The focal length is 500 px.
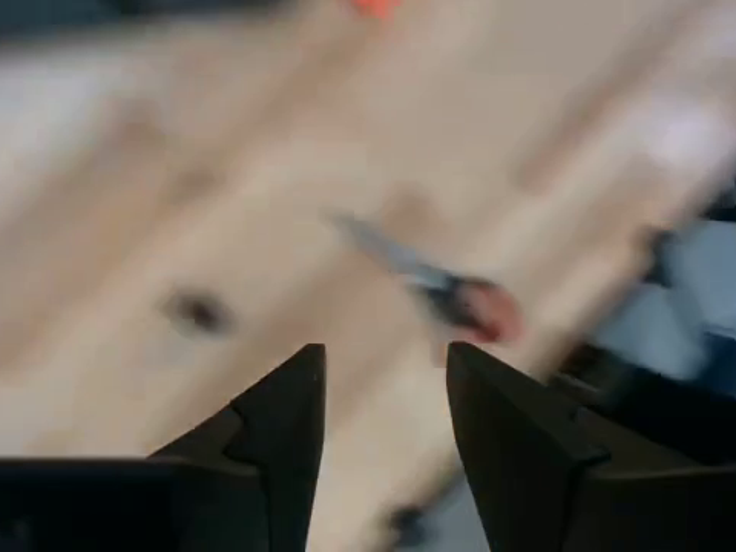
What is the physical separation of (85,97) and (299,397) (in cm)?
28.4

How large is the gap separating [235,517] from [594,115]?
1.560 feet

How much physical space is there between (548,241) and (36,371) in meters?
0.41

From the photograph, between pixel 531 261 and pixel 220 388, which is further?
pixel 531 261

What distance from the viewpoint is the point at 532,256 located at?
0.45 metres

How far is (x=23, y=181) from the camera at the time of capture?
277 mm

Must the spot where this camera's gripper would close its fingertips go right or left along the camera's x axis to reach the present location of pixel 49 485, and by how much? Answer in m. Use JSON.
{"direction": "left", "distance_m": 0.027}

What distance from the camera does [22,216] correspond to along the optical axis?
280mm

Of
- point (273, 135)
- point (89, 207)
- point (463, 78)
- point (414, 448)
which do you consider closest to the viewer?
point (89, 207)

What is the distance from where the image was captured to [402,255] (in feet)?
1.28

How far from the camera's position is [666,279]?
1.706ft

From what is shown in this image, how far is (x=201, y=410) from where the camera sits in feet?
1.15

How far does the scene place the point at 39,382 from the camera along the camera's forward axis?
302 mm

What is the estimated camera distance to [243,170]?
0.33 metres

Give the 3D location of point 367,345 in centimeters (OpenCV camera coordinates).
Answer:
(-0.1, 5.5, 39.5)

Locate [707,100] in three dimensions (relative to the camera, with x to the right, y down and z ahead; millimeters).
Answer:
(330, -171, 496)

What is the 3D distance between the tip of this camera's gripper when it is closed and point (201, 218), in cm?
24.9

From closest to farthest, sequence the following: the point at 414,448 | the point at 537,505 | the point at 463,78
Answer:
the point at 537,505 → the point at 463,78 → the point at 414,448

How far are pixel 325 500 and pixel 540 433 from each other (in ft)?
1.26

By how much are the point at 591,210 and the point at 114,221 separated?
0.40 m

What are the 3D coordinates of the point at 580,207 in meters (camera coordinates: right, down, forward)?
(0.191, -0.061, 0.456)

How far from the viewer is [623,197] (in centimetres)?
47.6

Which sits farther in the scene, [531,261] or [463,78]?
[531,261]

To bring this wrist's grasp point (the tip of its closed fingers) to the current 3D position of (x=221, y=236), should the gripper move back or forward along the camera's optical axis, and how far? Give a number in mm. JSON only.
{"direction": "forward", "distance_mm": 221}

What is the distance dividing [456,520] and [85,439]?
0.34 meters

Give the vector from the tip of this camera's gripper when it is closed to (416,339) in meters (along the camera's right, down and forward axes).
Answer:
(0.034, 0.032, 0.303)

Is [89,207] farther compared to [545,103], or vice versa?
[545,103]
